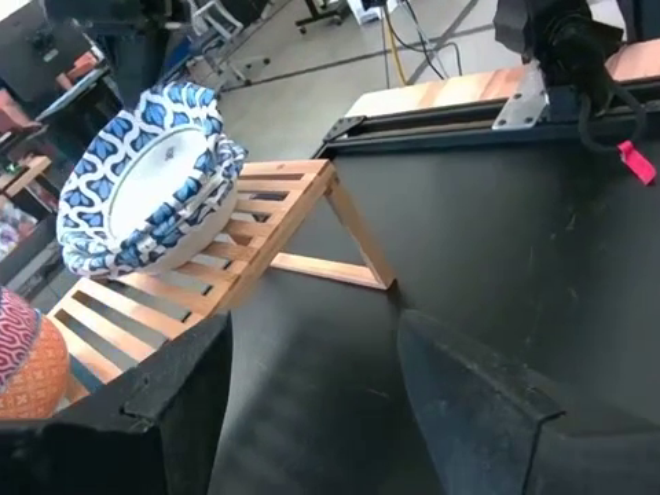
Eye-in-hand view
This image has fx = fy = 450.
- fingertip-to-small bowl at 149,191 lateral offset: left by 5.2 inches
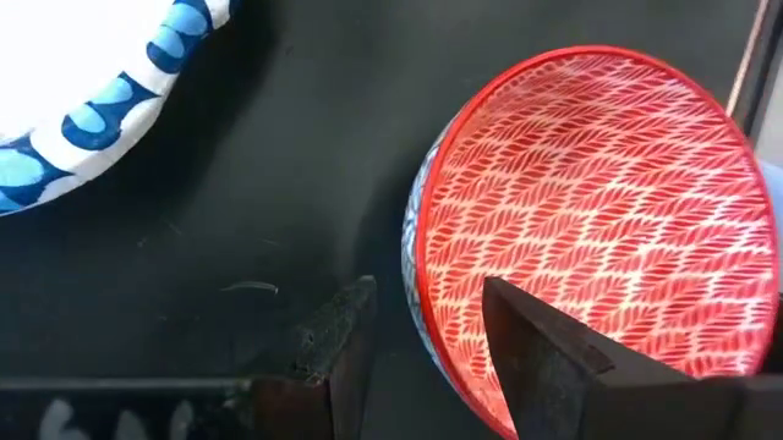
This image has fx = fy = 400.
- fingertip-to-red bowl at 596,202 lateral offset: right by 2.9 inches
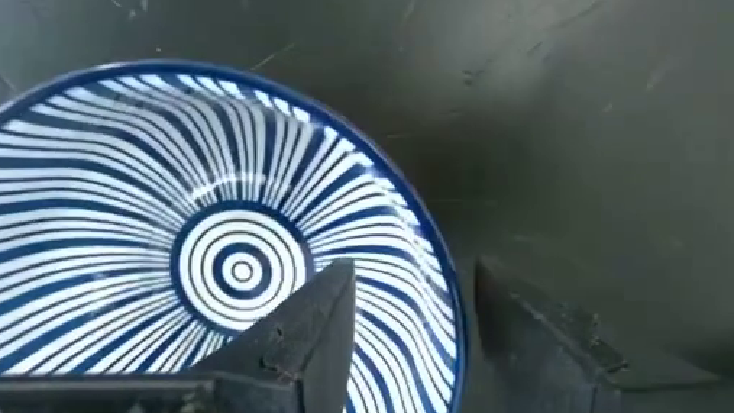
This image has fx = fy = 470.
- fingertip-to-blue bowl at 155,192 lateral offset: left by 3.0 inches
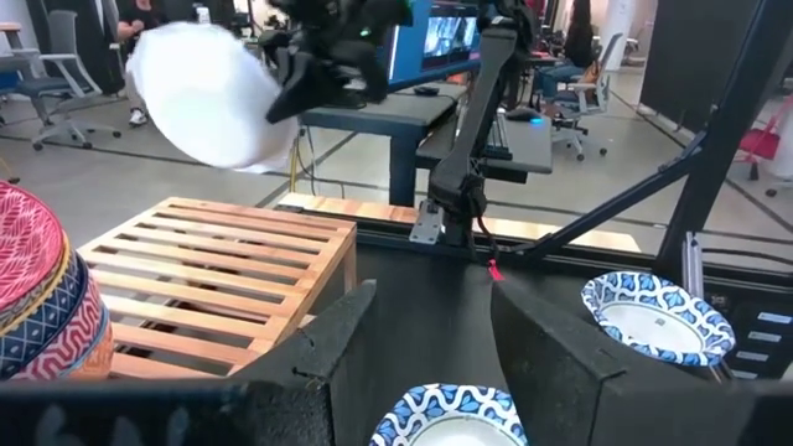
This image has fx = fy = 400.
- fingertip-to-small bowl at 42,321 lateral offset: left by 6.9 inches
